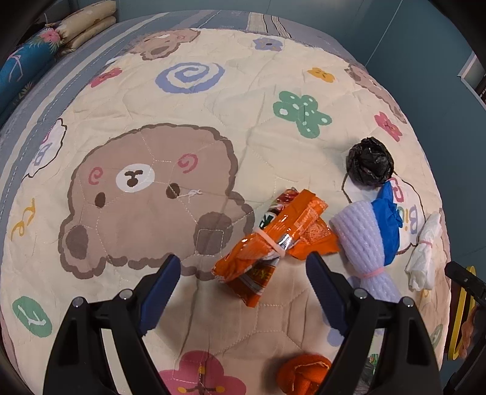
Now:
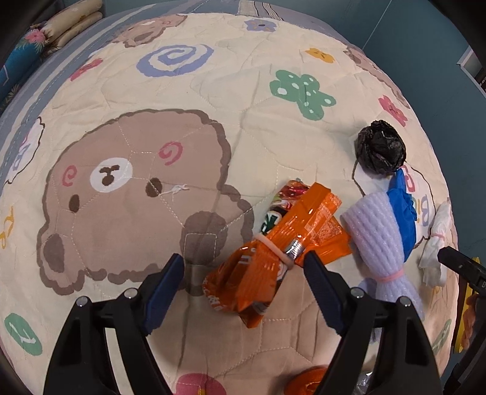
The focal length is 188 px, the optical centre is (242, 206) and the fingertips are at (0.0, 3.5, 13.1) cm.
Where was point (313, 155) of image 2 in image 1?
[307, 168]
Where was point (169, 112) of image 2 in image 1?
[186, 127]
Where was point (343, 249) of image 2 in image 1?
[331, 247]
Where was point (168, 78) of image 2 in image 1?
[184, 95]
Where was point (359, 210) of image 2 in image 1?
[345, 215]
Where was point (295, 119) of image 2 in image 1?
[293, 138]
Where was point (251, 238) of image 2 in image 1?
[251, 232]
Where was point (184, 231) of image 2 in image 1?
[197, 227]
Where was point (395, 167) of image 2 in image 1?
[383, 180]
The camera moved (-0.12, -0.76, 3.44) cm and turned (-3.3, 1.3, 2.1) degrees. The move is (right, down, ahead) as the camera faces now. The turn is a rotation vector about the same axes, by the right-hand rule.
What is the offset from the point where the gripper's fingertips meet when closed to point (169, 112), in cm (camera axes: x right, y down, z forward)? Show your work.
In image 1: (186, 127)
Lens distortion: too large to triangulate
Depth by eye ≈ 16.8 cm
Right of the camera ≈ -7.7 cm
Down from the camera ≈ -9.9 cm
Offset = (right, down, depth) - fingertips = (-7.7, -9.9, 16.8) - (0.0, 3.5, 13.1) = (-7.7, -13.4, 3.7) cm
Between the fingers? no
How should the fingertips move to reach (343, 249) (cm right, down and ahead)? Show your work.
In image 1: (331, 247)
Lens distortion: too large to triangulate
Depth by eye ≈ 13.9 cm
Right of the camera ≈ 8.5 cm
Down from the camera ≈ 3.6 cm
Offset = (right, down, depth) - fingertips = (8.5, 3.6, 13.9) - (0.0, 3.5, 13.1) = (8.5, 0.1, 0.8) cm
Between the fingers? no
